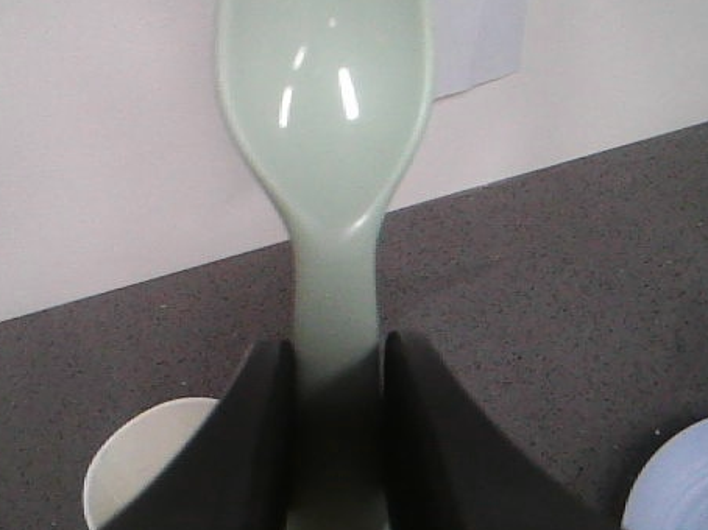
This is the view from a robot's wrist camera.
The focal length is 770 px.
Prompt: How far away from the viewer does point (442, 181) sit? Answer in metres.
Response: around 0.679 m

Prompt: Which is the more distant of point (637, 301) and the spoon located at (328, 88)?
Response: point (637, 301)

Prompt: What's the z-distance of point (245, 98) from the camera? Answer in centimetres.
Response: around 12.5 cm

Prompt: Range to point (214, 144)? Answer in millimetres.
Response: around 584 mm

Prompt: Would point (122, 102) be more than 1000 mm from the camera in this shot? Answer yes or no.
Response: no

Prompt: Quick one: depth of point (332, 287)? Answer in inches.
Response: around 4.5 in

